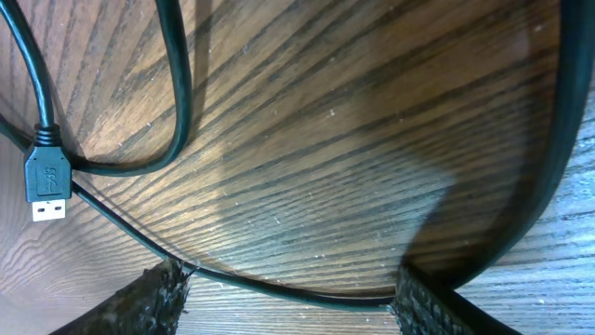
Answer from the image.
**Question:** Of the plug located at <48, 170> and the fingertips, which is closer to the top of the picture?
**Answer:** The plug located at <48, 170> is nearer the top of the picture than the fingertips.

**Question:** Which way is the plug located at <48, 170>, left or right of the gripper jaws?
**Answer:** Pretty sure it's left.

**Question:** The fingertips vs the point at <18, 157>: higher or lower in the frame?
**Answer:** In the frame, the fingertips appear lower than the point at <18, 157>.

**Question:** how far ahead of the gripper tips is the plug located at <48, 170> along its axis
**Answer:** Estimated 45 mm.

